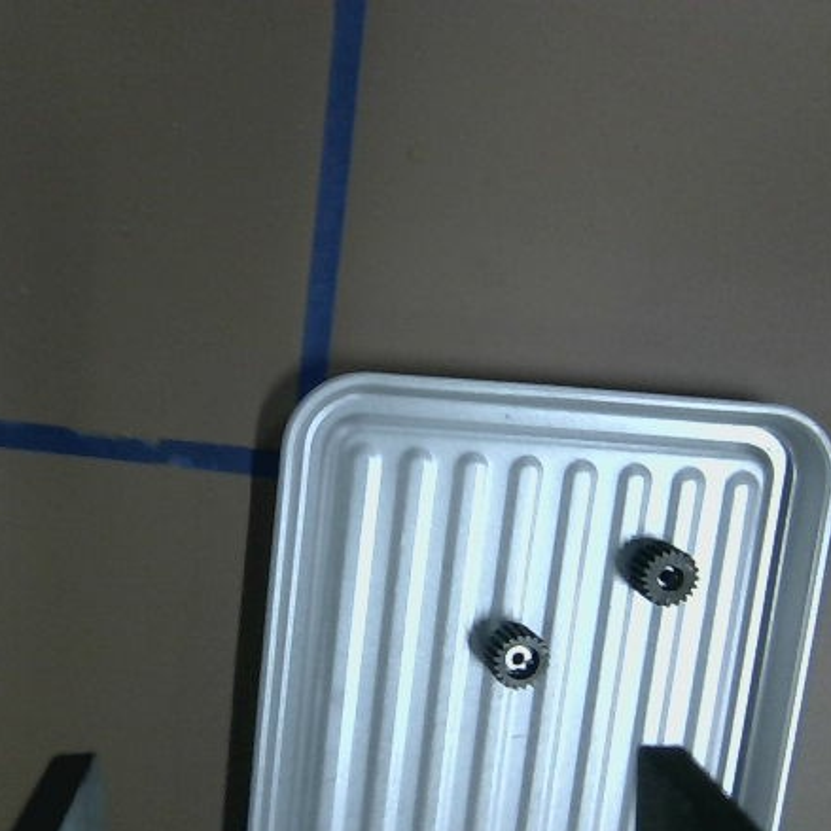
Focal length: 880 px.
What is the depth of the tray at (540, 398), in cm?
33.2
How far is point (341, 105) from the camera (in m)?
0.303
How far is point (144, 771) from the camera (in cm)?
33.1
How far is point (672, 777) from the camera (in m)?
0.133
